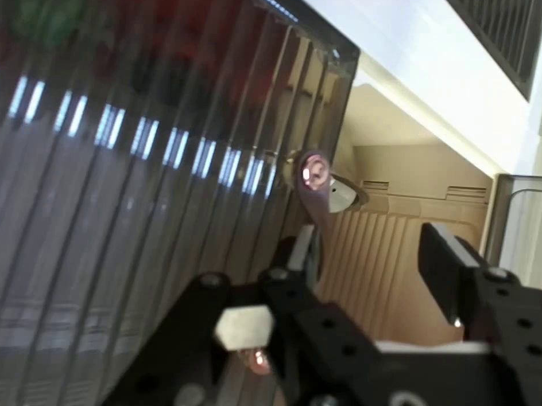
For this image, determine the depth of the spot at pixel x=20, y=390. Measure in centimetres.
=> 12.2 cm.
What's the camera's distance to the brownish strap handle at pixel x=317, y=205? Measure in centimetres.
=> 18.1 cm.
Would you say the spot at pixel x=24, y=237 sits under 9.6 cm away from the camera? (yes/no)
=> No.
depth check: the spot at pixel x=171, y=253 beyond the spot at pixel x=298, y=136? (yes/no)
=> No.
